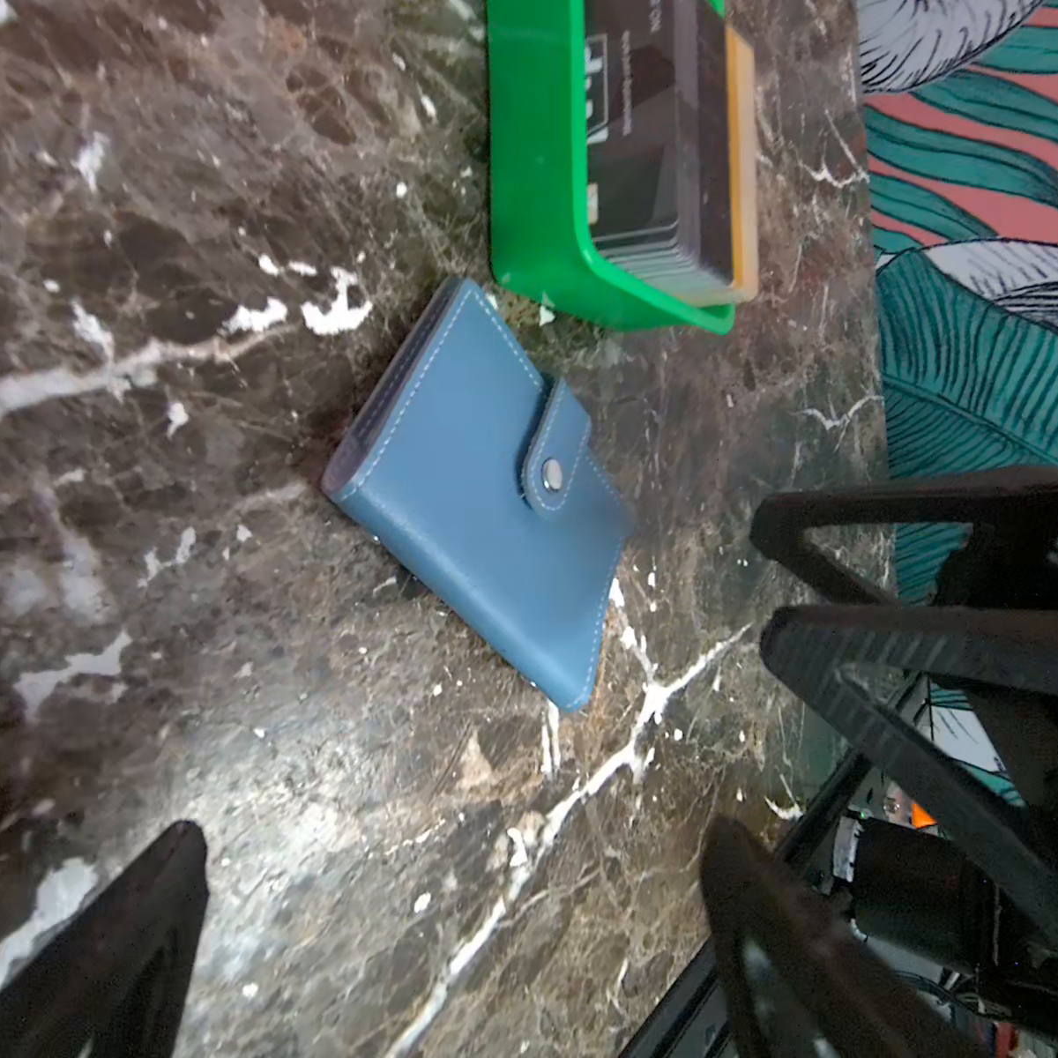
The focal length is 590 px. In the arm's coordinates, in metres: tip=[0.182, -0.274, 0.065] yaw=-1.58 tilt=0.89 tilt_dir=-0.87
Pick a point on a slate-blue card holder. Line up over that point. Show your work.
Slate-blue card holder: pixel (467, 475)
Going straight down, the gripper lands at: (273, 765)
Gap right in the image: about 0.044 m
Gap up in the image: about 0.063 m
Image right, in the arm's axes = (cos(yaw), sin(yaw)) = (cos(-1.58), sin(-1.58)) = (-0.009, -1.000)
Image up, in the arm's axes = (-sin(yaw), cos(yaw)) = (1.000, -0.009)
Move = gap right * image right + gap up * image up = 0.044 * (-0.009, -1.000) + 0.063 * (1.000, -0.009) = (0.063, -0.045) m
Goal = tip + move = (0.182, -0.274) + (0.063, -0.045) = (0.245, -0.319) m
Length of the move = sqrt(0.063^2 + (-0.045)^2) = 0.077 m
Lined up already (within 0.02 m)? 0.077 >= 0.02, so no
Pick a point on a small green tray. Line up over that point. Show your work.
Small green tray: pixel (549, 262)
Going straight down, the gripper lands at: (273, 765)
Gap right in the image: about 0.066 m
Gap up in the image: about 0.121 m
Image right, in the arm's axes = (cos(yaw), sin(yaw)) = (cos(-1.58), sin(-1.58)) = (-0.009, -1.000)
Image up, in the arm's axes = (-sin(yaw), cos(yaw)) = (1.000, -0.009)
Move = gap right * image right + gap up * image up = 0.066 * (-0.009, -1.000) + 0.121 * (1.000, -0.009) = (0.120, -0.067) m
Goal = tip + move = (0.182, -0.274) + (0.120, -0.067) = (0.302, -0.341) m
Length of the move = sqrt(0.120^2 + (-0.067)^2) = 0.137 m
Lined up already (within 0.02 m)? 0.137 >= 0.02, so no
